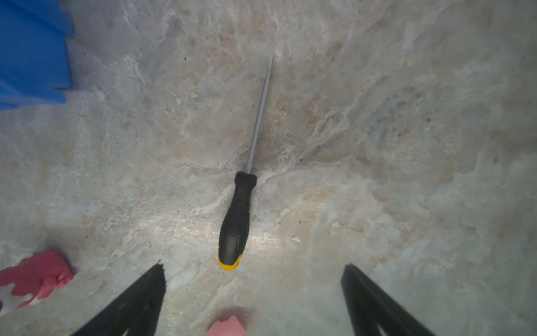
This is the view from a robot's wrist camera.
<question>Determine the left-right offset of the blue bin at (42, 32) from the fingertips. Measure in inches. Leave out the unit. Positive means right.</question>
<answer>-7.0</answer>
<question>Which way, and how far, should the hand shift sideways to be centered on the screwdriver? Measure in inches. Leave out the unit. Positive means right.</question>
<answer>-1.0</answer>
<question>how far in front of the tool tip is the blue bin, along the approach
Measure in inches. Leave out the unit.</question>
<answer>4.5</answer>
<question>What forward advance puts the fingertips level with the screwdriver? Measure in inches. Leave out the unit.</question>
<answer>2.5</answer>
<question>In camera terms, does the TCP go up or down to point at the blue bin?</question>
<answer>up</answer>
